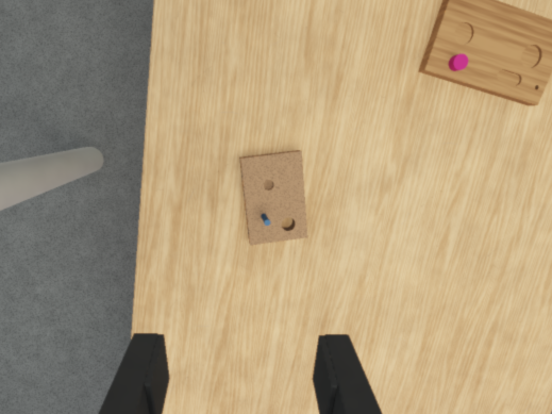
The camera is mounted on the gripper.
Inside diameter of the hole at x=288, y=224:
1.9 centimeters
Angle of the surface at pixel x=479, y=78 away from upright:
90°
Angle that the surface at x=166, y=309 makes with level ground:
0°
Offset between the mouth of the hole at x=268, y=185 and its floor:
0.7 centimeters
